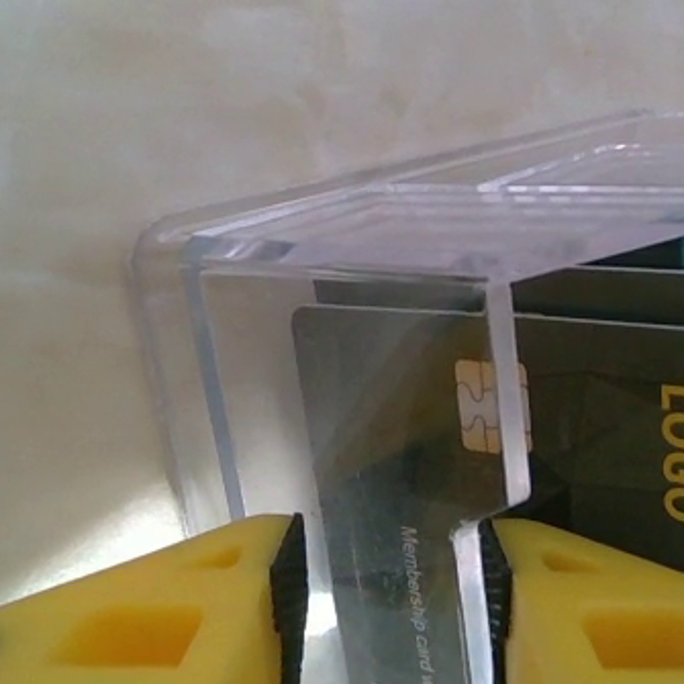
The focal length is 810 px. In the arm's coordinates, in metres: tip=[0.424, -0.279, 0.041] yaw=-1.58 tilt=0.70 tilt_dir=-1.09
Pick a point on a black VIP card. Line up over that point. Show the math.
Black VIP card: pixel (642, 413)
Where the gripper would land: (339, 522)
Gap right in the picture ≈ 0.013 m
Gap up in the picture ≈ 0.021 m
Picture right, in the arm's axes = (cos(yaw), sin(yaw)) = (cos(-1.58), sin(-1.58)) = (-0.009, -1.000)
Picture up, in the arm's axes = (-sin(yaw), cos(yaw)) = (1.000, -0.009)
Move = gap right × picture right + gap up × picture up = 0.013 × (-0.009, -1.000) + 0.021 × (1.000, -0.009) = (0.021, -0.013) m
Target = tip + move = (0.424, -0.279) + (0.021, -0.013) = (0.445, -0.292) m
Distance to move = √(0.021² + (-0.013)²) = 0.025 m
Lined up before moving (within 0.02 m)? 0.025 ≥ 0.02, so no
